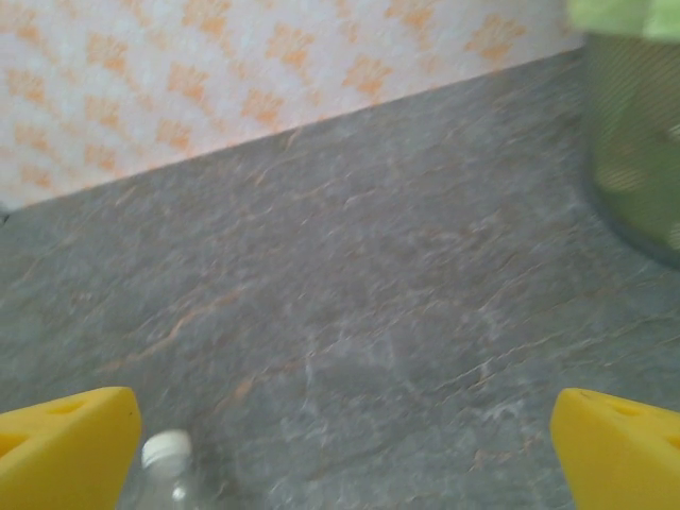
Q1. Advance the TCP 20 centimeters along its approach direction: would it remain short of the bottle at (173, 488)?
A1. no

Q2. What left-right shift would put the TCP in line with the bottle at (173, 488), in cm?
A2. 13.3 to the left

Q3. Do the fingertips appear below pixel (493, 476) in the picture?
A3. no

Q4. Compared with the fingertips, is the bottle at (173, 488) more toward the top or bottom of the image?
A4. bottom

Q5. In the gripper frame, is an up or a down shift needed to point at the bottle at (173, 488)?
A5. down

